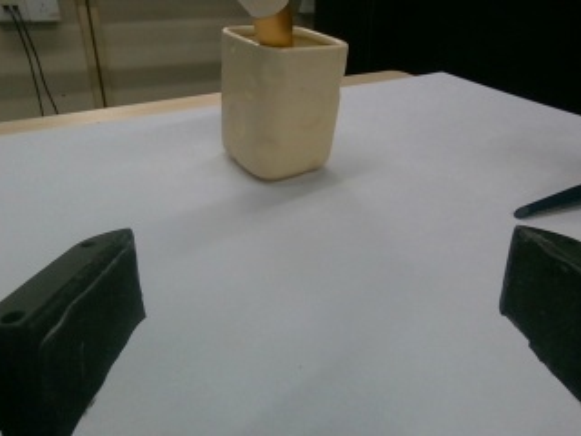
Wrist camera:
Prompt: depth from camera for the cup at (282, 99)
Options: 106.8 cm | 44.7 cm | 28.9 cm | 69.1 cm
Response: 28.9 cm

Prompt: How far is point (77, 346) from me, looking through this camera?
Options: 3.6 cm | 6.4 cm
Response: 6.4 cm

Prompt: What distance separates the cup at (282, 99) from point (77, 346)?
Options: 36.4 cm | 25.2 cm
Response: 25.2 cm

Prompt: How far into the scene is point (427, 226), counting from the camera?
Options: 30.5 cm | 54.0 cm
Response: 30.5 cm

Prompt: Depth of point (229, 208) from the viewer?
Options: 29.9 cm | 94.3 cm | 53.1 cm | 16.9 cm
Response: 29.9 cm

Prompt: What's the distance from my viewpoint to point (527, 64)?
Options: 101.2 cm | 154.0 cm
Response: 101.2 cm

